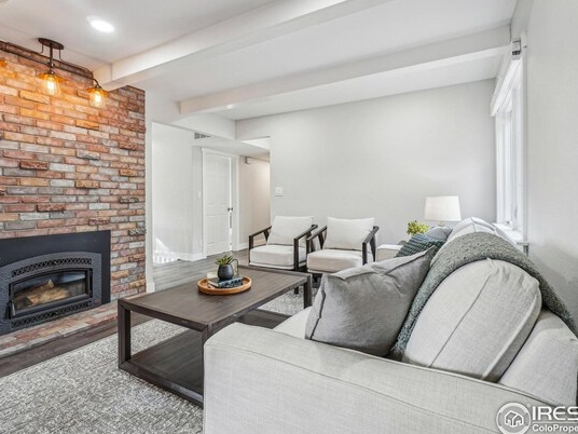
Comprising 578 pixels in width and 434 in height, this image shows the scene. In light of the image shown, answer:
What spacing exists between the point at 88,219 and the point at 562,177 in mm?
3659

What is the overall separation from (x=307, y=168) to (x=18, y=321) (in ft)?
12.3

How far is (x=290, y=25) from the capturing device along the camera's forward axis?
2230 mm

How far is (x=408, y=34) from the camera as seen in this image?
8.88ft

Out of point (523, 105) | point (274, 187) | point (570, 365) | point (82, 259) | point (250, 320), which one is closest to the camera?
point (570, 365)

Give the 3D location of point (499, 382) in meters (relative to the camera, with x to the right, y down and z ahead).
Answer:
(0.49, 0.39, 0.75)

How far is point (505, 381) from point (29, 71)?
382 cm

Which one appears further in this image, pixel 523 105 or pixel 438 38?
pixel 438 38

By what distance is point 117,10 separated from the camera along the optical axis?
2.32 metres

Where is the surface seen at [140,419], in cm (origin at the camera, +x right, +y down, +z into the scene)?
(-71, 96, 149)

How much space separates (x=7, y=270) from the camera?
2585 mm

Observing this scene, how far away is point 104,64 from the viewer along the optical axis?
3178 millimetres

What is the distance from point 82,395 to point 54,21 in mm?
2606

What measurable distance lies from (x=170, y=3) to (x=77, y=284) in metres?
2.62

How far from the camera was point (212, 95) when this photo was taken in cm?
408

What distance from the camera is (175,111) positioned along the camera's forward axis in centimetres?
429

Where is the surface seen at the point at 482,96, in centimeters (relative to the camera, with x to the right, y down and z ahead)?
(225, -139, 384)

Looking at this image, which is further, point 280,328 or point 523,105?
point 523,105

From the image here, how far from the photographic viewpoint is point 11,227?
2647 millimetres

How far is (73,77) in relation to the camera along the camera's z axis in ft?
10.3

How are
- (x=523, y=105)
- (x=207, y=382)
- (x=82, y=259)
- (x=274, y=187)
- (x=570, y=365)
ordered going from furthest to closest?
1. (x=274, y=187)
2. (x=82, y=259)
3. (x=523, y=105)
4. (x=207, y=382)
5. (x=570, y=365)

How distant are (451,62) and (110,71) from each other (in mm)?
3198

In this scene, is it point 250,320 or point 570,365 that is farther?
point 250,320
